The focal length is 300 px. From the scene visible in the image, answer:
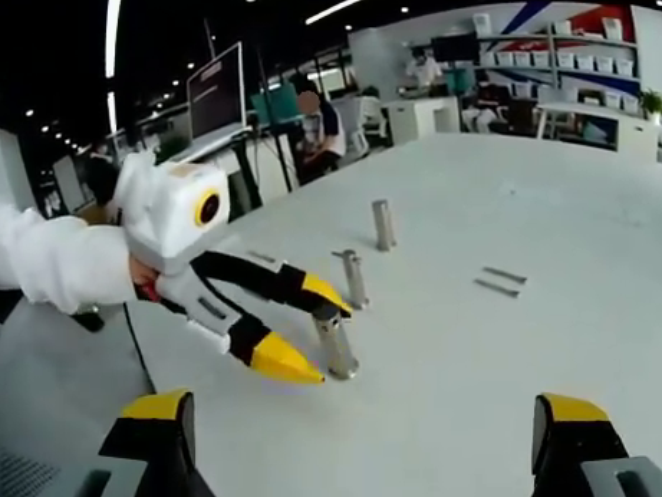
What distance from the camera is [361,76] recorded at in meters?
5.15

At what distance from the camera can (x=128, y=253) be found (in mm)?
201

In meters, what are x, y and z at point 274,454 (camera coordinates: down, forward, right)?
(0.148, 0.181, -0.043)

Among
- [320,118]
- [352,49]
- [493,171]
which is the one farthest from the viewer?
[352,49]

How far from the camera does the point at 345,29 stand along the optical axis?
4.84 m

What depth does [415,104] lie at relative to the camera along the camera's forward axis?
3.18m

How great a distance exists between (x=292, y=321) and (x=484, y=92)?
16.316ft

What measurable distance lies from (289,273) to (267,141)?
2.17 metres

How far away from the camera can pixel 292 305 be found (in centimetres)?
24.4

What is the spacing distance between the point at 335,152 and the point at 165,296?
251.2cm

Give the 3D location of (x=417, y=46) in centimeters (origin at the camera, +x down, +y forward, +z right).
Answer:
(-374.1, 454.0, 150.9)

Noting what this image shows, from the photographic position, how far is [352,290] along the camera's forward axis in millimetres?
300

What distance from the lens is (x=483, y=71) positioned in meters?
4.18

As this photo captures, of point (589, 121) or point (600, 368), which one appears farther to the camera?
point (589, 121)

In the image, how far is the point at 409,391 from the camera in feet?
0.68

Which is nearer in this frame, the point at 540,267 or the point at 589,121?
the point at 540,267

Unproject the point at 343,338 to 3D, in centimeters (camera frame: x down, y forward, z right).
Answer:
(6.6, 21.7, 0.9)

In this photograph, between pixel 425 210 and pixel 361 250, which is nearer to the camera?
pixel 361 250

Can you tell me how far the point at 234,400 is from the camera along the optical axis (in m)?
0.23

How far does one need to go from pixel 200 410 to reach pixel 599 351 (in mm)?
355

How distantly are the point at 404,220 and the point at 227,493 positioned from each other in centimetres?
42.5

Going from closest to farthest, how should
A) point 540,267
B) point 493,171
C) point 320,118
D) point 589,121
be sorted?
1. point 540,267
2. point 493,171
3. point 320,118
4. point 589,121

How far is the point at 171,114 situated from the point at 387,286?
17.485 ft
